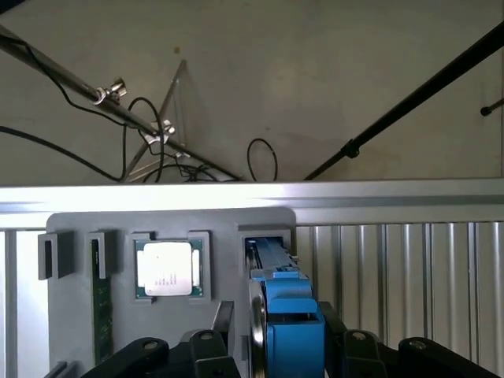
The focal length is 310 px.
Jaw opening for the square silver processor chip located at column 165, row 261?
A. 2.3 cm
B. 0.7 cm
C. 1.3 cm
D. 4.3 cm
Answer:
D
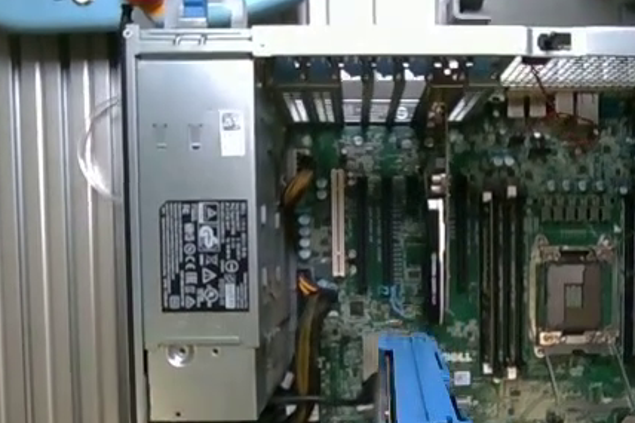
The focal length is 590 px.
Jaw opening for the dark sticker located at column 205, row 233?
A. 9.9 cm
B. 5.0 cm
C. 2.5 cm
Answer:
B
